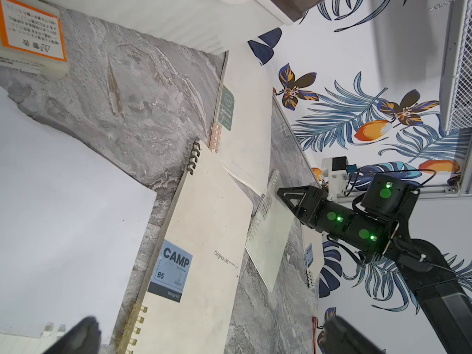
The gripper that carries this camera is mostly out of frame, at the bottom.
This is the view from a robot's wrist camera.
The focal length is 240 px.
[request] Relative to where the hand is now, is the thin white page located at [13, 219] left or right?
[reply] Left
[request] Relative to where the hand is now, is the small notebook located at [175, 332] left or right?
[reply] Left
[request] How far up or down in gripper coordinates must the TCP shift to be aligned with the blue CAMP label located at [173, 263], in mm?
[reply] Down 111 mm
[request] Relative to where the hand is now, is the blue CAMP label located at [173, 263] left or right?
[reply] Left
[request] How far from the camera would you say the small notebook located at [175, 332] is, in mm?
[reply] 286 mm
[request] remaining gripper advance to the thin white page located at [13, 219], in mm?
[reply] 86 mm
